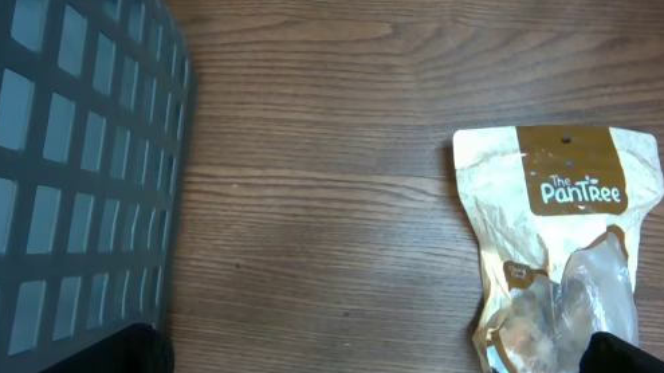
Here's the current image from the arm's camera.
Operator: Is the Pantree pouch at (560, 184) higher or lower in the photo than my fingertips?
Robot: In the photo, the Pantree pouch at (560, 184) appears higher than the fingertips.
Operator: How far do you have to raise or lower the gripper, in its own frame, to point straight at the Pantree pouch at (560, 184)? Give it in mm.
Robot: The TCP, moving up or down in the gripper's frame to center on the Pantree pouch at (560, 184), needs to go 44 millimetres down.
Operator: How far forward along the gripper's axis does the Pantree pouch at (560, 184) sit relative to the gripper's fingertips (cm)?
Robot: The Pantree pouch at (560, 184) is 18.6 centimetres ahead.
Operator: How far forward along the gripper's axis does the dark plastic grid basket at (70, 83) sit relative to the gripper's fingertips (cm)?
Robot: The dark plastic grid basket at (70, 83) is 10.8 centimetres ahead.
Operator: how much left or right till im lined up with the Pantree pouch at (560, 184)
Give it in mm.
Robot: I'd say 122 millimetres to the right.
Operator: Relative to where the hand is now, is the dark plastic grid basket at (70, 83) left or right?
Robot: Left, as far as I can tell.
